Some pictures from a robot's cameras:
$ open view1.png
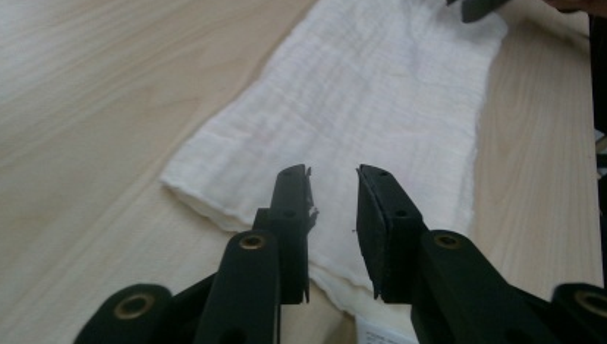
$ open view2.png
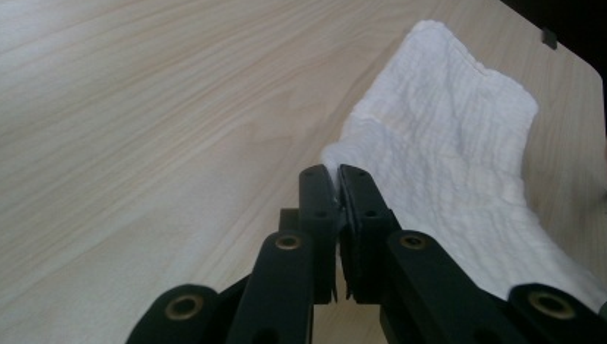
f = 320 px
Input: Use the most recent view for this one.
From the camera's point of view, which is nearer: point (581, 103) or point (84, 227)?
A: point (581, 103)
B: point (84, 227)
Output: B
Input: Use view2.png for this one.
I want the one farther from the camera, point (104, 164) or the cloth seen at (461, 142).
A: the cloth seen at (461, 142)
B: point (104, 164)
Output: A
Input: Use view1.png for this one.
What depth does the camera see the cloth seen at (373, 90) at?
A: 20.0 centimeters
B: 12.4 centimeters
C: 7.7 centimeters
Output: A
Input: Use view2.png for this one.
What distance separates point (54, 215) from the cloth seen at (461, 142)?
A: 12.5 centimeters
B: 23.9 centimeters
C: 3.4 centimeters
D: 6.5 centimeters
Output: B
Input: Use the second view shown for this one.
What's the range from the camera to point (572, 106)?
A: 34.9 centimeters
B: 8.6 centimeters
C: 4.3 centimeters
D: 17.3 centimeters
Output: A
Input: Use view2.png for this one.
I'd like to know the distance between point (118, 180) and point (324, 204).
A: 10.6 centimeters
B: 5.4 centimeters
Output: A
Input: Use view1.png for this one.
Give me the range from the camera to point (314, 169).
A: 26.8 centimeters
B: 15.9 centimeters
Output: B
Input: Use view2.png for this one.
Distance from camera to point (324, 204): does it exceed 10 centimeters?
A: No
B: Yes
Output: A
